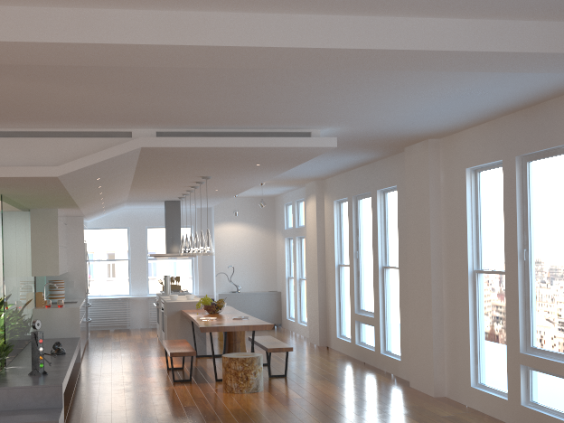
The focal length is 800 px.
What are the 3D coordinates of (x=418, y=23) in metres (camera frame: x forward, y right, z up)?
(4.36, 0.72, 1.00)

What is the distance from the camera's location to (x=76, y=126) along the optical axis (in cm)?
700

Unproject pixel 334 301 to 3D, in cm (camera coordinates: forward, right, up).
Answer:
(1252, 82, -141)

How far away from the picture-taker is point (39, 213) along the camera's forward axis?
11565mm

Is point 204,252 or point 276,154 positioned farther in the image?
point 204,252

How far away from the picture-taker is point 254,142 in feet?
24.1

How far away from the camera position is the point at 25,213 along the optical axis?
1104 cm

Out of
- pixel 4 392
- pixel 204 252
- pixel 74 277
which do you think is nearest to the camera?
pixel 4 392

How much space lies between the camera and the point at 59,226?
465 inches

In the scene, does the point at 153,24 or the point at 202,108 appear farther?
the point at 202,108

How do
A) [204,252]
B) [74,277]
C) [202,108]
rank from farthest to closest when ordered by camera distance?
1. [74,277]
2. [204,252]
3. [202,108]

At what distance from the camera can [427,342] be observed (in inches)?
336

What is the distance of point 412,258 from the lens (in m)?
8.95

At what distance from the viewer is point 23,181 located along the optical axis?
7.29 meters

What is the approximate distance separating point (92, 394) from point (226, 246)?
7.99 metres

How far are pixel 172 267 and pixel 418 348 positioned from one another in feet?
30.0

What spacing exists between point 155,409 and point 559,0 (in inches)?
218

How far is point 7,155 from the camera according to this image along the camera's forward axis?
23.0 feet

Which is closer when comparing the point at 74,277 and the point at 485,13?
the point at 485,13

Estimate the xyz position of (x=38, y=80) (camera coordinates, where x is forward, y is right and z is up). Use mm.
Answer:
(5170, -1574, 842)

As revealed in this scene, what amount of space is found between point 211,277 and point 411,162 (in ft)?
28.9

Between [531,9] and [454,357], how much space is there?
15.3 ft

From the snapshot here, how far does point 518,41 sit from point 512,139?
104 inches
